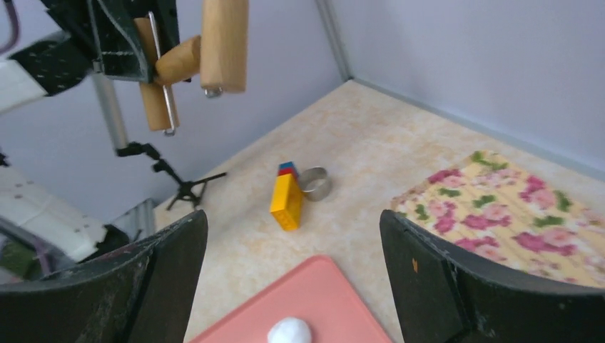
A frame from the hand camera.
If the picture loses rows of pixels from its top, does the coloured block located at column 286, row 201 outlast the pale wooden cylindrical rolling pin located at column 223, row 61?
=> Yes.
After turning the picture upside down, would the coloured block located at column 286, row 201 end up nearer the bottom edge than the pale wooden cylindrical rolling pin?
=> No.
